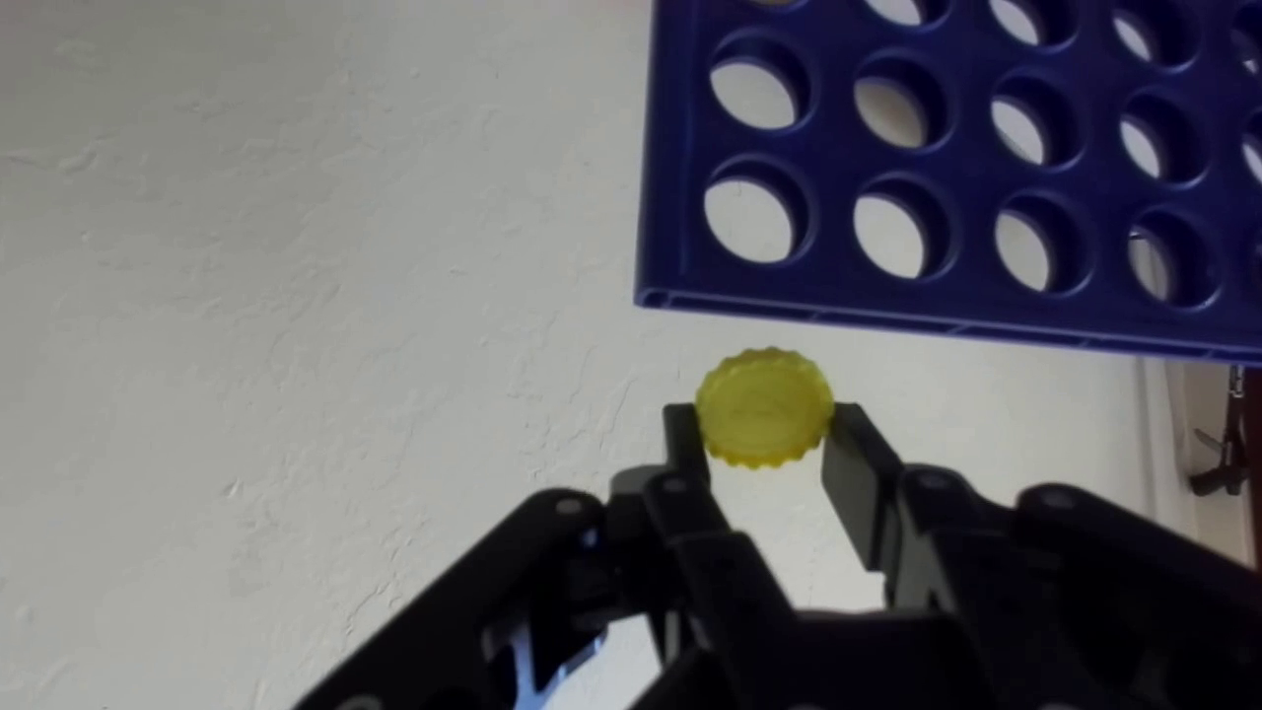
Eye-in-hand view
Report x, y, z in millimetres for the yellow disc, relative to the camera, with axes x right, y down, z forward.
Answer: (29, 8, 160)
